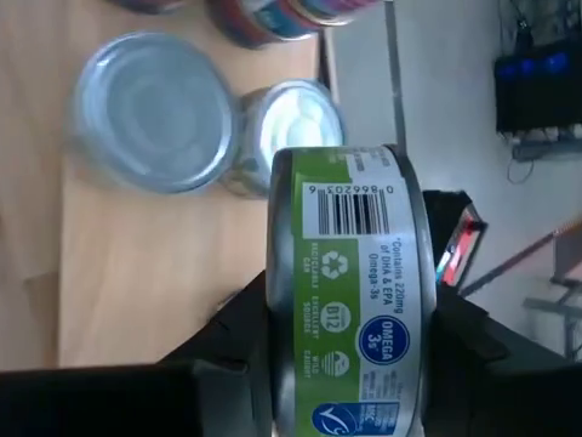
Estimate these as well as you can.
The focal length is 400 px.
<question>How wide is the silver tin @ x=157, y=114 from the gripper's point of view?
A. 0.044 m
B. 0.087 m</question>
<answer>B.</answer>
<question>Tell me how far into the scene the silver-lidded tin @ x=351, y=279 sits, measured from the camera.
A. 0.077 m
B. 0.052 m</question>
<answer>A.</answer>
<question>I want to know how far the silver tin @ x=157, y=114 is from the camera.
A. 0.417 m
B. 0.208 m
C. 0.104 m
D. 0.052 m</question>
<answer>B.</answer>
